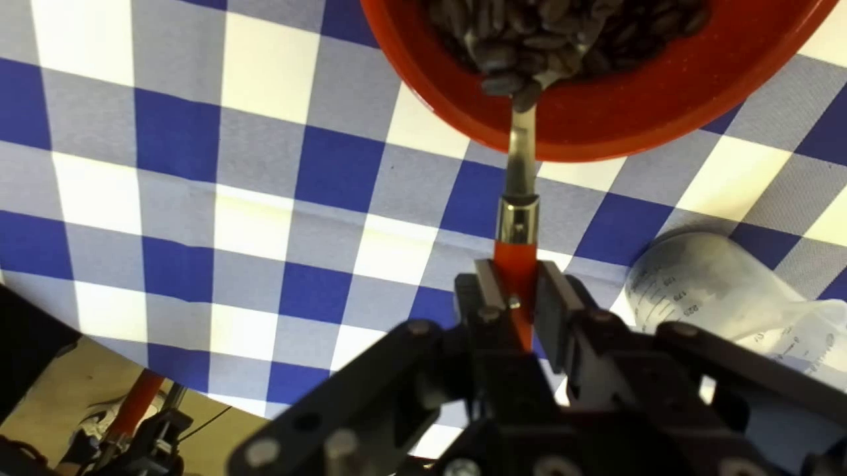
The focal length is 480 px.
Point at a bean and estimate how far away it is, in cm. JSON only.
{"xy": [525, 98], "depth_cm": 14.8}
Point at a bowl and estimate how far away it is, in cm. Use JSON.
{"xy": [613, 116], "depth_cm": 20.1}
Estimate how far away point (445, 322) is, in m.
0.32
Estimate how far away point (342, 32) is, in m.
0.22
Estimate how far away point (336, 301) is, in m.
0.31
